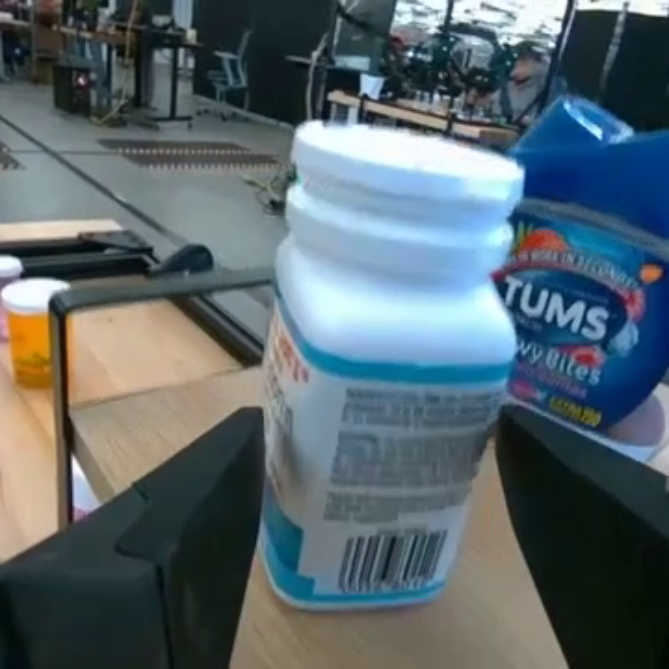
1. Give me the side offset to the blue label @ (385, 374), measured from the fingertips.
Left: 0.3 centimeters
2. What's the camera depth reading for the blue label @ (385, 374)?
~9.2 centimeters
